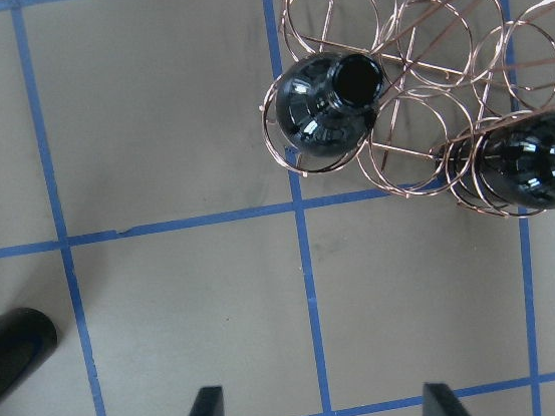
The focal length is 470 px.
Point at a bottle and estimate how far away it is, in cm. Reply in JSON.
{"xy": [328, 93], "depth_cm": 23.5}
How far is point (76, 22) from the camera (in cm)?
45.0
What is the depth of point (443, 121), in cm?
47.7
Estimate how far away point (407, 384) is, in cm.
51.9
